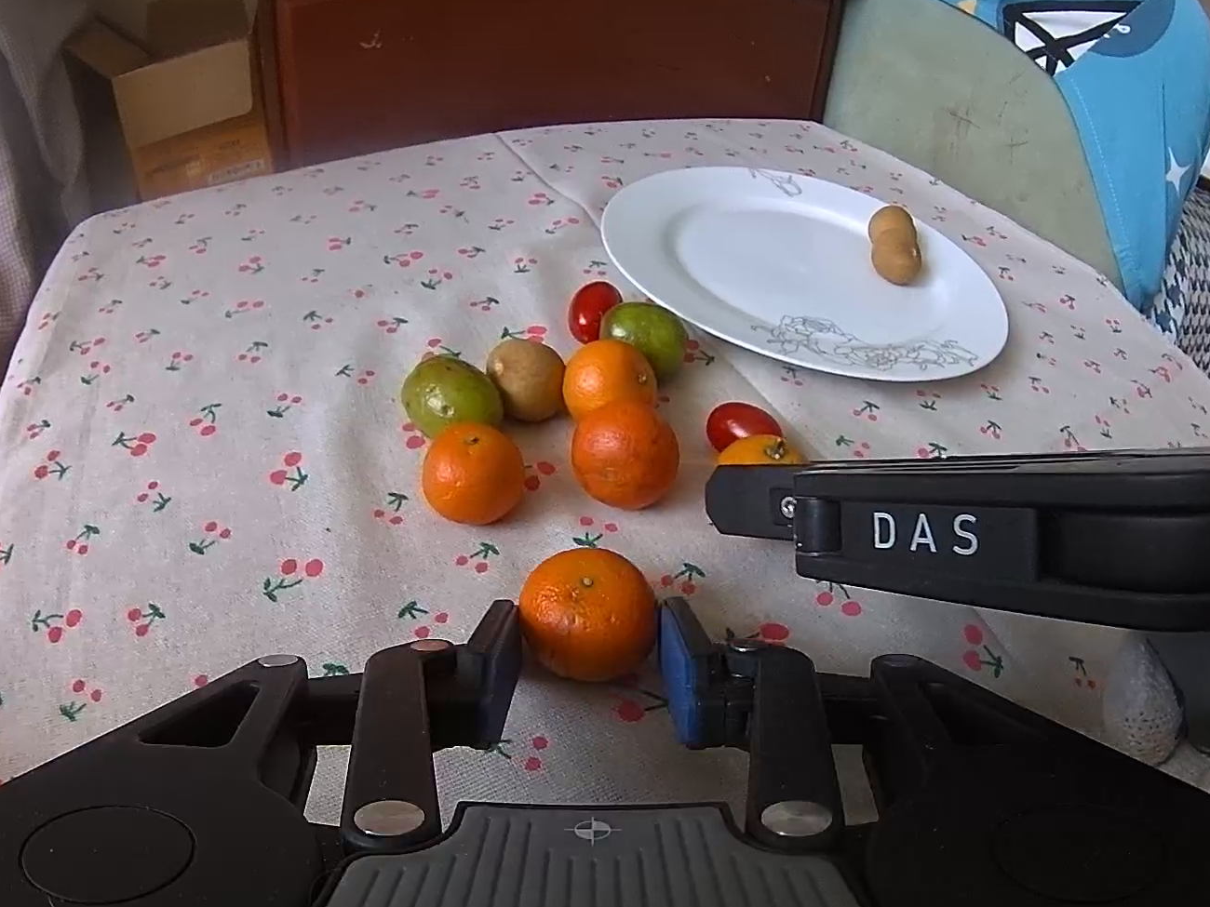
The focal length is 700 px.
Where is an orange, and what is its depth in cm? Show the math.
Position in the image: (588, 612)
Opposite edges: (586, 547), (586, 682)
Apparent size = 682 - 547 = 135 px
Actual size ~ 3.0 cm
Depth = focal length * actual size / apparent size = 700 * 3.0 / 135 = 15.6 cm
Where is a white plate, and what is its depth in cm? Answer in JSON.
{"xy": [742, 251], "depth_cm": 32.8}
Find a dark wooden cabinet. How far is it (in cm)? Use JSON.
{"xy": [548, 20], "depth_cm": 41.5}
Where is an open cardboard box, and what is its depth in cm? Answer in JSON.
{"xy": [175, 83], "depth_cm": 43.3}
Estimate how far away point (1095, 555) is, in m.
0.07
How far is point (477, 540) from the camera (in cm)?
19.6
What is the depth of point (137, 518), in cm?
18.6
